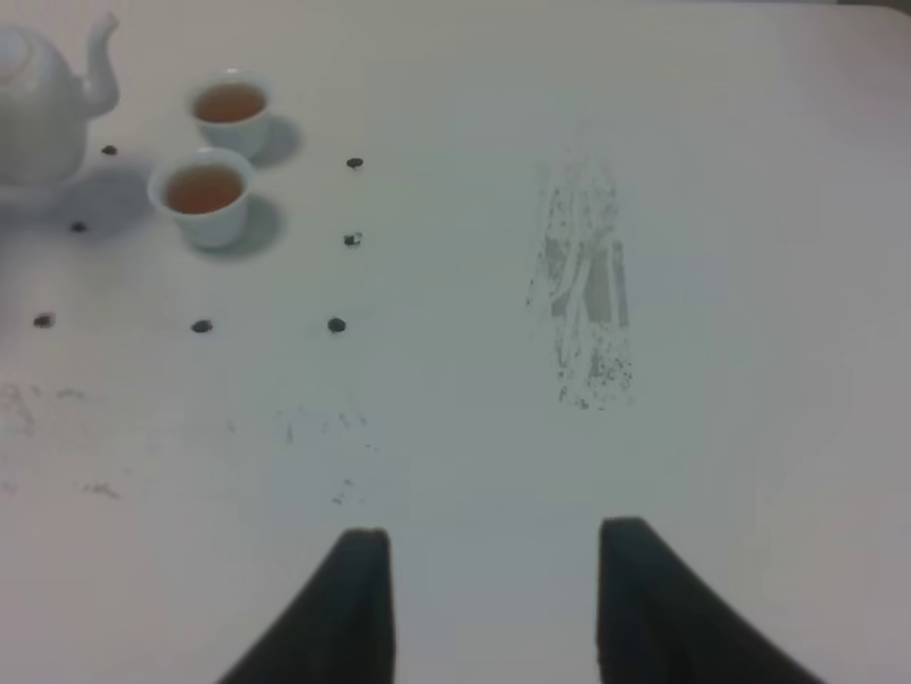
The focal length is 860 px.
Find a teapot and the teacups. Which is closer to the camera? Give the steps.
Teapot: pixel (36, 104), depth ≈ 45.0 cm
Teacups: pixel (205, 190), depth ≈ 50.8 cm
Comparison: 45.0 < 50.8
Answer: teapot
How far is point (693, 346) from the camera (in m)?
0.469
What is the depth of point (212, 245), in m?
0.507
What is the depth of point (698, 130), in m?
0.583
